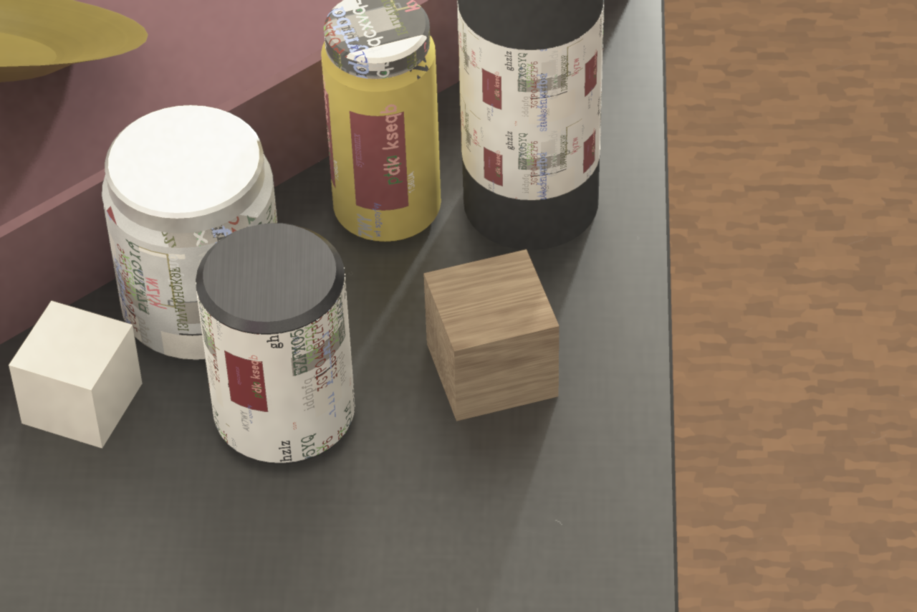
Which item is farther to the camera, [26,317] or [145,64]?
[145,64]

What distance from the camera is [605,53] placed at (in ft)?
5.263

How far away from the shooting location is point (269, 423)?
4.510 ft

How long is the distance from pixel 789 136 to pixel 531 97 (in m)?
1.483

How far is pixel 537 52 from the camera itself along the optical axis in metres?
1.390

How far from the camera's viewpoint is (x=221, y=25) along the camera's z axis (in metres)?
1.623

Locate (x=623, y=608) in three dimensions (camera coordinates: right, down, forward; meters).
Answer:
(0.081, 0.149, 1.339)

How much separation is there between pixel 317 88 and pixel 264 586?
30.4 centimetres

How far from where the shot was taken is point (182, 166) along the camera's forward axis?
139.0 centimetres

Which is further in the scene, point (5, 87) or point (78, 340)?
point (5, 87)

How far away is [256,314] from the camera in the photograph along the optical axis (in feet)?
4.348

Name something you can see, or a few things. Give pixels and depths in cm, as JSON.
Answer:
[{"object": "block", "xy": [76, 374], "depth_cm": 138.5}]

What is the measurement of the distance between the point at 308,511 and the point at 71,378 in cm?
13.8

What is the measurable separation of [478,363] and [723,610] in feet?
3.674

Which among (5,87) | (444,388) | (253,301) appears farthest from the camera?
(5,87)

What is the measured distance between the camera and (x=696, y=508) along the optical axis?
2537 millimetres

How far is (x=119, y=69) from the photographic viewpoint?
1.600 meters

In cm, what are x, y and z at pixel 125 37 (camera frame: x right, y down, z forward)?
(-19.1, -15.4, 155.6)
